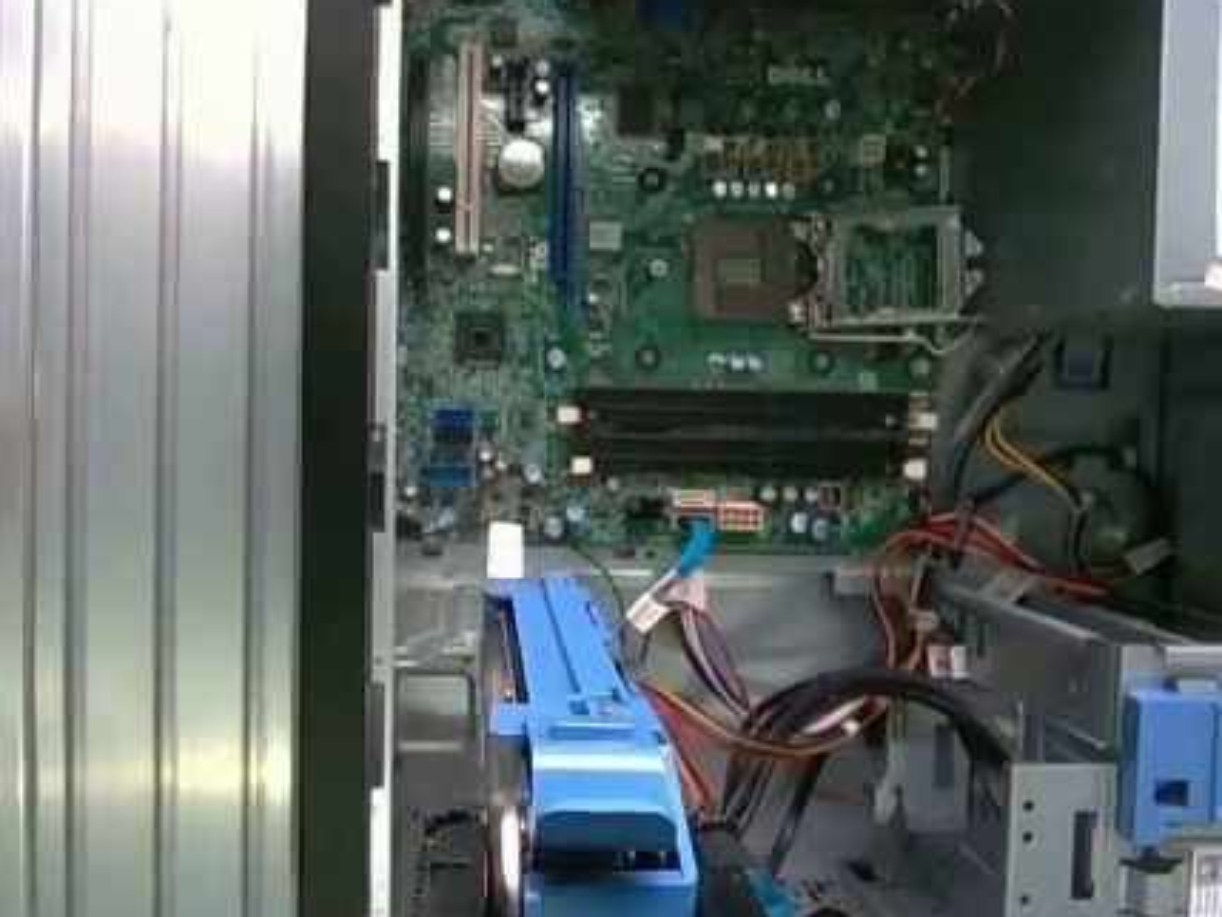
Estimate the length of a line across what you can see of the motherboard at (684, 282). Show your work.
Physical size ≈ 21.3 cm
Edges: (677, 528), (692, 24)
Size in the image = √((692 − 677)² + (528 − 24)²) = 504 px
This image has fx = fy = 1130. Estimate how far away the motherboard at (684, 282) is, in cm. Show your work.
Distance = focal length × physical size / size in the image = 1130 × 21.3 / 504 = 47.8 cm
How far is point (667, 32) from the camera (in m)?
0.474
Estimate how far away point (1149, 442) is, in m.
0.495
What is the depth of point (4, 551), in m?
0.489
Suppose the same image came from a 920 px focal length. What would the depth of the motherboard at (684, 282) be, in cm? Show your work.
Distance = focal length × physical size / size in the image = 920 × 21.3 / 504 = 38.9 cm
